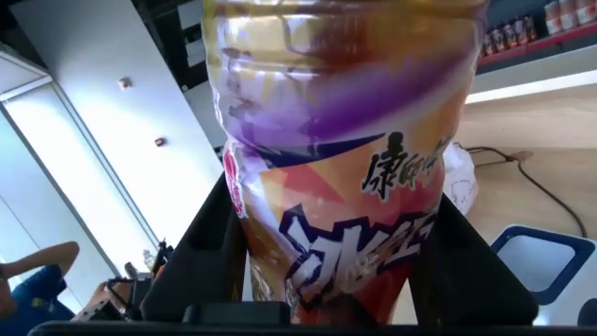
Prompt: Depth to the point at (395, 186), please. Give it in mm. Roughly is fine.
Response: 66

Prompt: Is the point at (207, 252) less than 38 mm away from where the picture was taken? Yes or no?
Response: no

Prompt: How far is the point at (520, 294) from me, looking through this camera? Give it in mm. Roughly is fine.
Response: 67

Prompt: In terms of distance from the camera, by what margin does the point at (465, 168) exceed the point at (221, 308)? Give it in mm. Roughly is fine.
Response: 474

